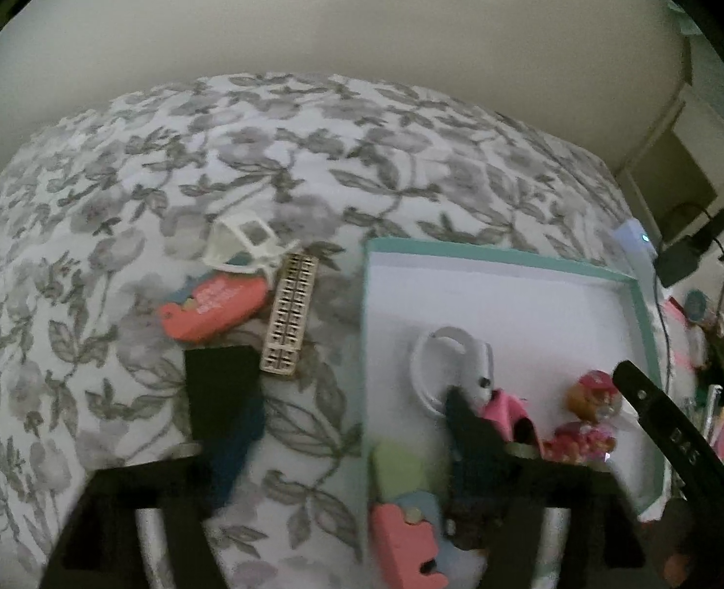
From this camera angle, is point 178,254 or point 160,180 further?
point 160,180

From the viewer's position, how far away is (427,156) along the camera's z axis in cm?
27.5

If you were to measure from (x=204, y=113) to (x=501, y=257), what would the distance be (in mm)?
361

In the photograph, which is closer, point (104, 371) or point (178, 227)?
point (104, 371)

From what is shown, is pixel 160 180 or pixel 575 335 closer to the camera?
pixel 575 335

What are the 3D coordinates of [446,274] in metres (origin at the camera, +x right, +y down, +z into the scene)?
(0.062, -0.015, 0.213)

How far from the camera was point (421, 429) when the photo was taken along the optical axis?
0.166 metres

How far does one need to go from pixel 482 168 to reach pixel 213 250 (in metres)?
0.259

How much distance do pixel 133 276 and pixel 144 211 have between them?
0.070 meters

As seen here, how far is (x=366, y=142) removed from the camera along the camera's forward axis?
0.261 m

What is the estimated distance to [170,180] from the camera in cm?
23.0

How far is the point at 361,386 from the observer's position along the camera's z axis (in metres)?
0.176

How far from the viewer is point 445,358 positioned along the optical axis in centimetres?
18.7

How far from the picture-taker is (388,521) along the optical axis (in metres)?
0.124

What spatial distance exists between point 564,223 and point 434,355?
22.8cm

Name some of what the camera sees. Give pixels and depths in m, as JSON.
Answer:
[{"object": "grey floral bedspread", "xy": [264, 138], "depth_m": 0.263}]

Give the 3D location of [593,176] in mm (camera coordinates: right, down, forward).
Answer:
(363, -190, 342)

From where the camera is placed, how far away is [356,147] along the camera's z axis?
0.260 meters
